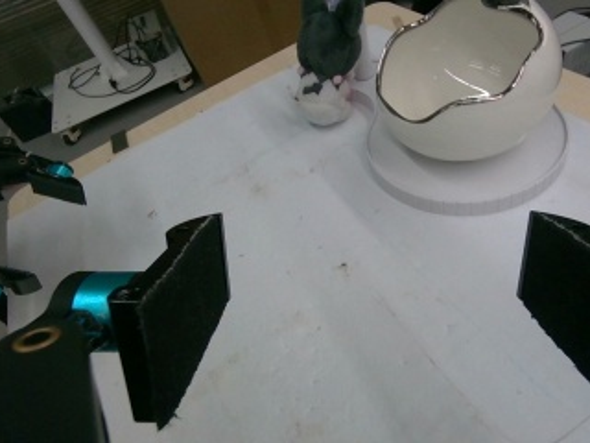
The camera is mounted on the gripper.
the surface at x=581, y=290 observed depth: 7.7 cm
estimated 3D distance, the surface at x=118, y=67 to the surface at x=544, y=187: 218.0 cm
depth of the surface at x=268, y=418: 24.4 cm
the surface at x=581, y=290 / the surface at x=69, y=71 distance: 272.0 cm
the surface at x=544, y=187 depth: 28.6 cm
